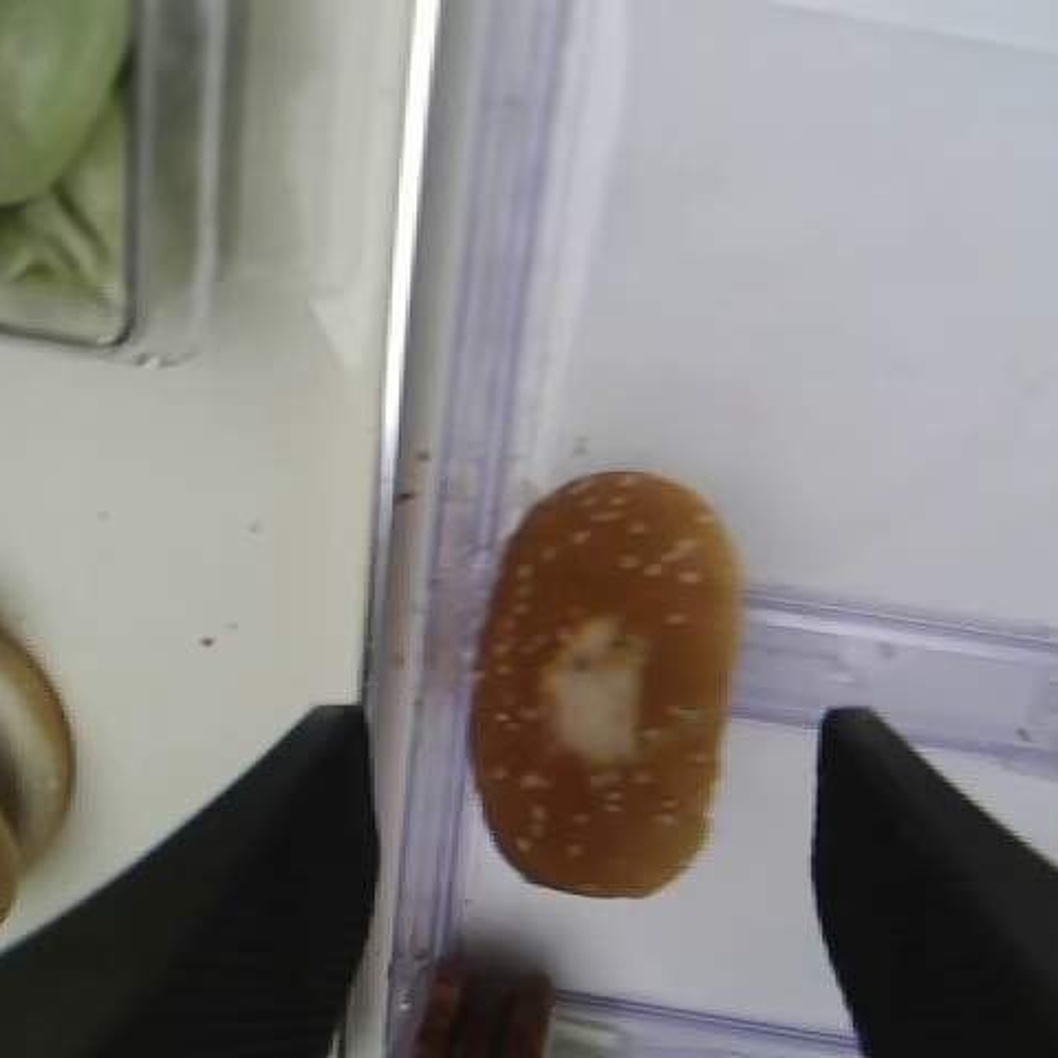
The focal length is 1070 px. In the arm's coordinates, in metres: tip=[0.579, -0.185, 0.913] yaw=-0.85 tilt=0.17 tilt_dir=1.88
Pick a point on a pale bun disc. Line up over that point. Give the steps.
Pale bun disc: at (607, 651)
Going straight down, the gripper lands at: (660, 542)
Offset right in the image ≈ -0.008 m
Offset up in the image ≈ -0.018 m
Image right, in the arm's axes = (cos(yaw), sin(yaw)) = (cos(-0.85), sin(-0.85)) = (0.660, -0.751)
Image up, in the arm's axes = (-sin(yaw), cos(yaw)) = (0.751, 0.660)
Move = offset right · image right + offset up · image up = -0.008 · (0.660, -0.751) + (-0.018) · (0.751, 0.660) = (-0.019, -0.006) m
Goal = tip + move = (0.579, -0.185) + (-0.019, -0.006) = (0.560, -0.191) m
Length of the move = √((-0.019)² + (-0.006)²) = 0.01992 m
Lined up before the move (within 0.02 m)? 0.01992 < 0.02, so yes
